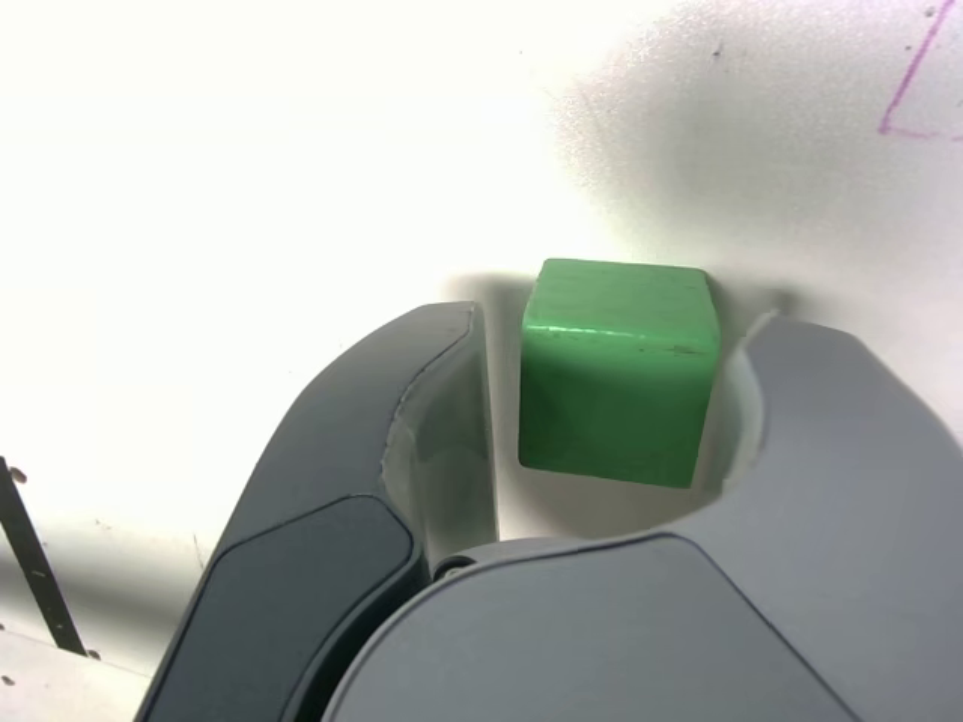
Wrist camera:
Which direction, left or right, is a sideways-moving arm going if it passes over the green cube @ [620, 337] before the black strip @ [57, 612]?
Left.
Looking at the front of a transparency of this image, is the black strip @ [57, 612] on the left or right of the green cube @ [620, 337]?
Left.
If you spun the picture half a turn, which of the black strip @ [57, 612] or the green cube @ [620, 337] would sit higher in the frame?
The black strip.
